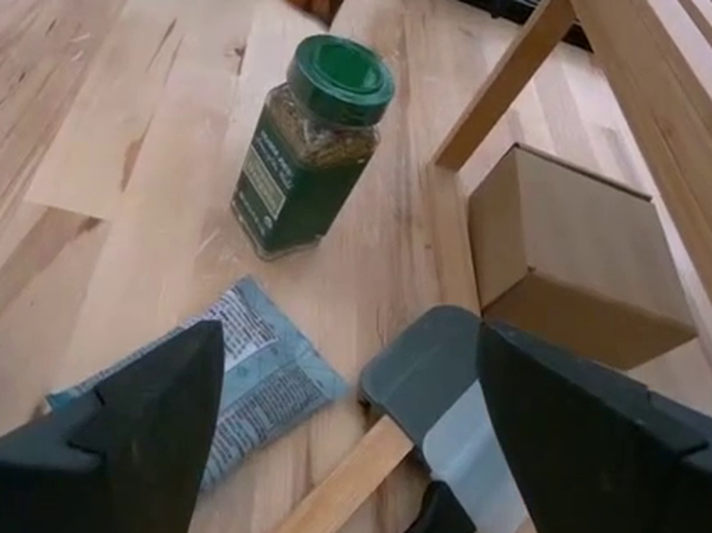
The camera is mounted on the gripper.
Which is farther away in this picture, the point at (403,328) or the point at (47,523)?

Of the point at (403,328) and the point at (47,523), the more distant from the viewpoint is the point at (403,328).

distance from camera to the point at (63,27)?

In this image, the depth of the point at (63,27) is roughly 32.2 centimeters.

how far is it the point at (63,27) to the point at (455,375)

The 3D distance between the point at (63,27) and the point at (455,375) comes to 31.0 centimeters.

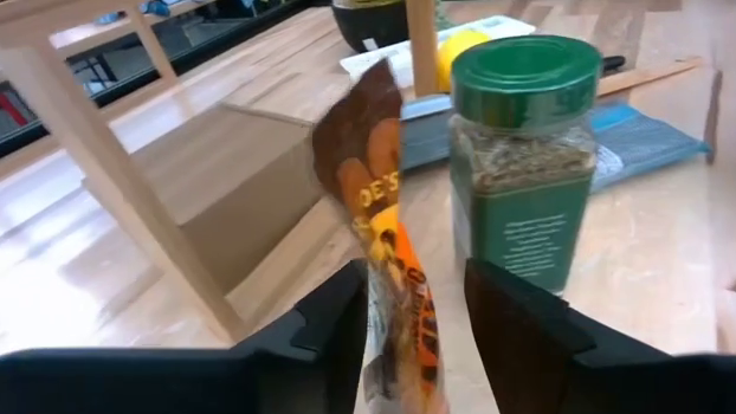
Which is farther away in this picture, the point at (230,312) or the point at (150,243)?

Of the point at (230,312) and the point at (150,243), the more distant from the viewpoint is the point at (230,312).

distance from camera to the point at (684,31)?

In this image, the depth of the point at (684,31) is roughly 36.5 centimeters.

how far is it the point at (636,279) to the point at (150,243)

The 3D distance between the point at (636,279) and the point at (150,243) comes to 21.1 centimeters.

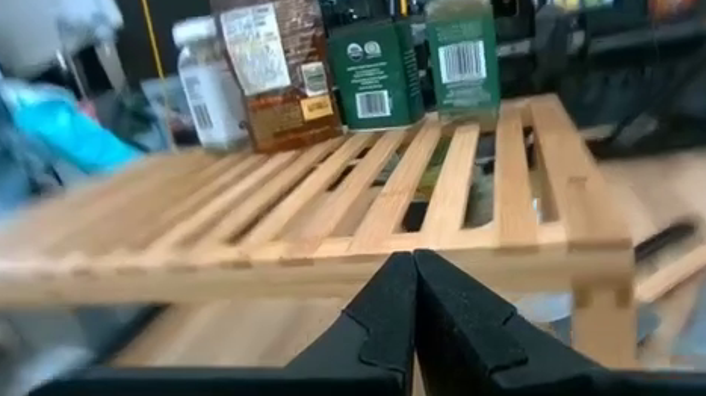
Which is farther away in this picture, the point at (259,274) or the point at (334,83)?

Of the point at (259,274) and the point at (334,83), the more distant from the viewpoint is the point at (334,83).

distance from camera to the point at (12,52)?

In this image, the depth of the point at (12,52) is roughly 367.0 centimeters.

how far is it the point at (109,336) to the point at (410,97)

The 3D distance between the point at (109,336) and the point at (410,97) comes to 38.9 centimeters.

